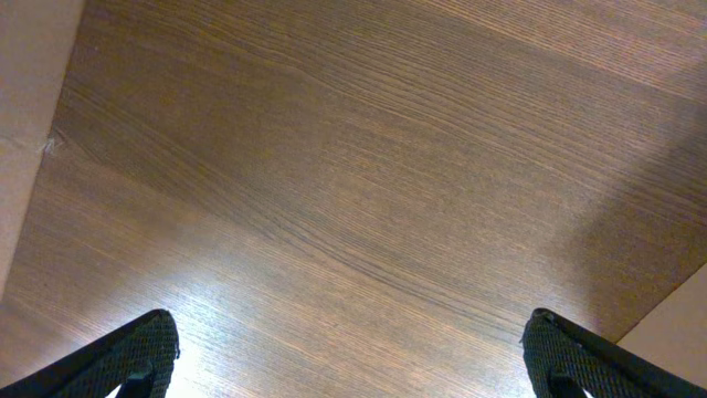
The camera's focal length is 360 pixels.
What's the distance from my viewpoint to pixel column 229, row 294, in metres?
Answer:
The camera is 0.397 m from pixel column 229, row 294.
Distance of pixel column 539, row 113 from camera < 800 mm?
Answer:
Yes
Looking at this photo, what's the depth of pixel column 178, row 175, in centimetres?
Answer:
Close to 39.6 cm.
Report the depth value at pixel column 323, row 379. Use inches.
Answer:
I'd estimate 15.3 in.
